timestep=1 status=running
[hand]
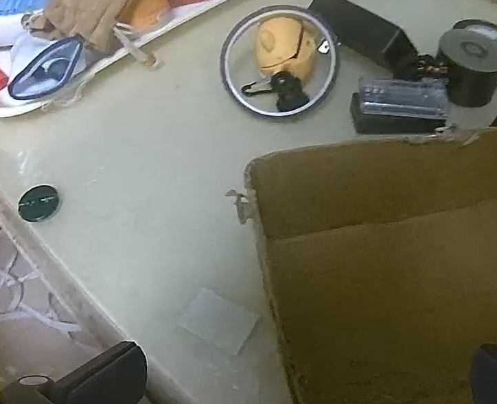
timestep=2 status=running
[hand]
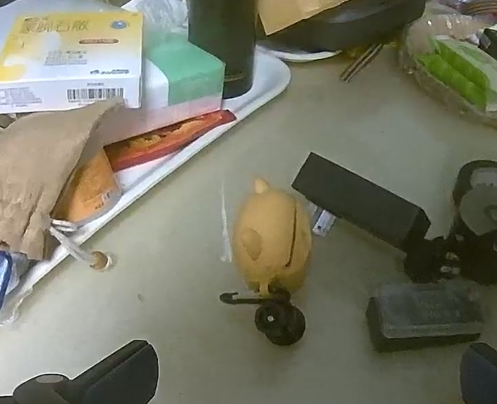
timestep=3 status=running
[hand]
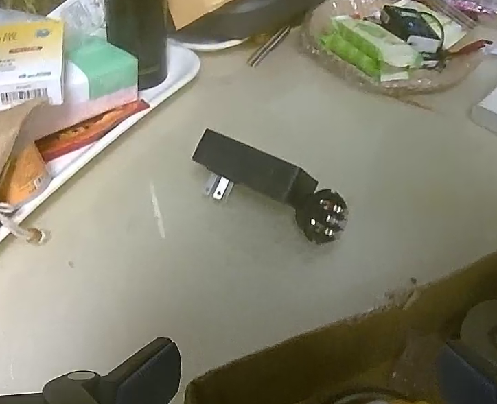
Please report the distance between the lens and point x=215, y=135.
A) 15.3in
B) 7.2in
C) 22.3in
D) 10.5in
A
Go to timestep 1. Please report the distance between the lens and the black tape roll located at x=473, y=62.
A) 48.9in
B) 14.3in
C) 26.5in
B
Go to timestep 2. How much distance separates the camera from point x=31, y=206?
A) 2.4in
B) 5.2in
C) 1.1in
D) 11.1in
D
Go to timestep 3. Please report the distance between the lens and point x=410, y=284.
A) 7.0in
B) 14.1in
B
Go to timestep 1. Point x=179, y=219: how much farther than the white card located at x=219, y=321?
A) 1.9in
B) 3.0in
A
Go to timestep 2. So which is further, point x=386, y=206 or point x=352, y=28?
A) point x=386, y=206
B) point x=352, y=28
B
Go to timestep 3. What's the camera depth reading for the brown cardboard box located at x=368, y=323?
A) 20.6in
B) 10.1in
B
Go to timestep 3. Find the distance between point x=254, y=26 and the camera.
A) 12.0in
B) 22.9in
B
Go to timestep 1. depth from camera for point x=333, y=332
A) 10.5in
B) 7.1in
A
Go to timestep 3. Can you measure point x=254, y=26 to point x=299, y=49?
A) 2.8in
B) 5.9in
A
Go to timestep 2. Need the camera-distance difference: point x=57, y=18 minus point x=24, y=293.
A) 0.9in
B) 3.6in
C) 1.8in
B
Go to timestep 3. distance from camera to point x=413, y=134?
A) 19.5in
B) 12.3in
A
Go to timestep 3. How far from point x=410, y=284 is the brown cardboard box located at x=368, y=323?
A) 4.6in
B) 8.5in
A
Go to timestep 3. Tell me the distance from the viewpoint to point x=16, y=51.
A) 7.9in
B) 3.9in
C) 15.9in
C
